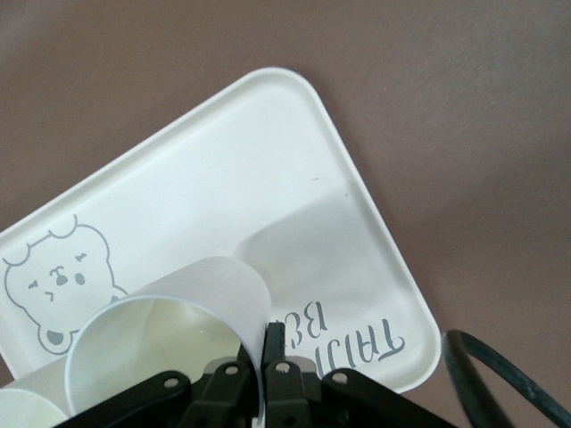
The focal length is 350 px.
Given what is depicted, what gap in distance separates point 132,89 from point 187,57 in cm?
4.6

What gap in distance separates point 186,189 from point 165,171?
0.065 ft

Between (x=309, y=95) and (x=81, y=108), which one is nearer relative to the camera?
(x=309, y=95)

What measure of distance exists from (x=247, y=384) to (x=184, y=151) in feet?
0.55

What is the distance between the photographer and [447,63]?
204 mm

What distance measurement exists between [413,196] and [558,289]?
102 mm

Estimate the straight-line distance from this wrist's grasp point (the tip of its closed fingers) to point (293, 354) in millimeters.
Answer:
85

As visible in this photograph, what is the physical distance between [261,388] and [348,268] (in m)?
0.12

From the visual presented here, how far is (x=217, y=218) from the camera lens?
23.8 centimetres

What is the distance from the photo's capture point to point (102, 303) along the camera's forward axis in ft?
0.86

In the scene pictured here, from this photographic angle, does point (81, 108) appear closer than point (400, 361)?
No

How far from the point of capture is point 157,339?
0.593 ft

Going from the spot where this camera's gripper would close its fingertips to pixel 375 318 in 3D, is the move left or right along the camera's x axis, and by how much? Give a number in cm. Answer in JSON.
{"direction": "right", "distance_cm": 6.8}

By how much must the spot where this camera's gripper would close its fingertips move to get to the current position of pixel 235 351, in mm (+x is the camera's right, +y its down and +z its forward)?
(-19, 18, 31)

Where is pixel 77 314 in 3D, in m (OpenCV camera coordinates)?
(-0.165, 0.078, 0.268)

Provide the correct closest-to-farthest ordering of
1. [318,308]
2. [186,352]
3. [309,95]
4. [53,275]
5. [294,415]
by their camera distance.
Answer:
[294,415]
[186,352]
[309,95]
[318,308]
[53,275]

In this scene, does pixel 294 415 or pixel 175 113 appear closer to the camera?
pixel 294 415

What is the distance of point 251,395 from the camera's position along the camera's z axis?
0.12m

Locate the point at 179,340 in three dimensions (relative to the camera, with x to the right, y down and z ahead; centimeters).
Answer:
(-6.0, 6.9, 19.1)

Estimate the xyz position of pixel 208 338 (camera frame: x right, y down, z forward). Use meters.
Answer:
(-0.046, 0.071, 0.199)

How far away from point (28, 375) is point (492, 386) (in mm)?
288

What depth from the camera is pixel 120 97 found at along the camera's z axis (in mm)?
242

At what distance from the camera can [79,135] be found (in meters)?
0.25

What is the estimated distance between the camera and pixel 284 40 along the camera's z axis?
21.9 centimetres

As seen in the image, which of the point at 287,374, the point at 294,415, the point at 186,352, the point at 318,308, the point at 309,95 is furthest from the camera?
the point at 318,308

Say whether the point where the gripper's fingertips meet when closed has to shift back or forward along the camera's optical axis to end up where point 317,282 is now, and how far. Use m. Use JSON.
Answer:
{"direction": "forward", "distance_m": 0.067}

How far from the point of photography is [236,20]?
22.3 cm
